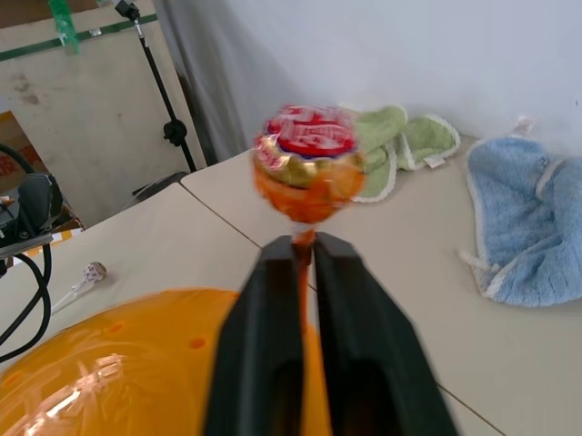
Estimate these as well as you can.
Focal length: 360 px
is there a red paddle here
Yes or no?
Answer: No.
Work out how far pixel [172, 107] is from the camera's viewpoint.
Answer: 97.1 cm.
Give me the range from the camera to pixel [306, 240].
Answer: 9.6 cm.
